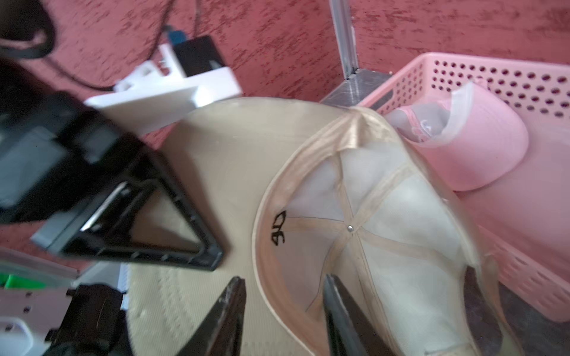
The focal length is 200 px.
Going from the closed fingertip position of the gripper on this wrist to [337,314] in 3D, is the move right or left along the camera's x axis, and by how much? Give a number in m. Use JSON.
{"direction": "right", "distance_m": 0.022}

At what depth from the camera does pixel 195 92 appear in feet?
0.438

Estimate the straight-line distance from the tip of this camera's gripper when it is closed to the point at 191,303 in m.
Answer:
0.067

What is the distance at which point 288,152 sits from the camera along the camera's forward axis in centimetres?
14.0

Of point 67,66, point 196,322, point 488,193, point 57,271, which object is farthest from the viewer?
point 57,271

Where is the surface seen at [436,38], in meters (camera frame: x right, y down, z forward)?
(0.326, -0.265, 0.418)

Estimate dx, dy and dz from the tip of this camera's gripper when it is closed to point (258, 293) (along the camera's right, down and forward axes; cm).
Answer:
(-1.6, 2.5, 4.1)

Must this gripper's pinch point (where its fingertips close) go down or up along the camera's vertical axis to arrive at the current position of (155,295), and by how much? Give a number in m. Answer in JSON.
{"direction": "down", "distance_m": 0.017}

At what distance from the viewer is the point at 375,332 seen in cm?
6.4

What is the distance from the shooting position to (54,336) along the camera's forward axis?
0.242m

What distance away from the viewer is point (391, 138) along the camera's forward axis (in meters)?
0.154

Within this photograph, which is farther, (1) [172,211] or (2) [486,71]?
(2) [486,71]

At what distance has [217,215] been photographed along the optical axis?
135mm

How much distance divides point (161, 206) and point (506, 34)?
0.547 m

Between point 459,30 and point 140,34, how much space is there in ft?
2.038

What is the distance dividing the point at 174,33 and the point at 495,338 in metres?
0.390

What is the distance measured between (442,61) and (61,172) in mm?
524

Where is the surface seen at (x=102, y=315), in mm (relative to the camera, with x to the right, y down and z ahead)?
(-249, 184, 278)

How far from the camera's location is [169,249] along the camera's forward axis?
123 millimetres

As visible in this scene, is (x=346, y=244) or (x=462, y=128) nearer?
(x=346, y=244)

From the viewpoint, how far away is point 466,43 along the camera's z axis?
0.381m

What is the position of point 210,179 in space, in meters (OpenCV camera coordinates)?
(-0.047, 0.003, 0.134)

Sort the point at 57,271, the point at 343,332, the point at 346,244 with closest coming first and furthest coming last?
the point at 343,332 → the point at 346,244 → the point at 57,271

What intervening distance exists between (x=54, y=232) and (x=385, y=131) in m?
0.204

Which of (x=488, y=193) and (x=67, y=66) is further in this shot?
(x=67, y=66)

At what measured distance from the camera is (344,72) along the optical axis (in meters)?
0.664

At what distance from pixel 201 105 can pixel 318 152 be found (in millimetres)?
88
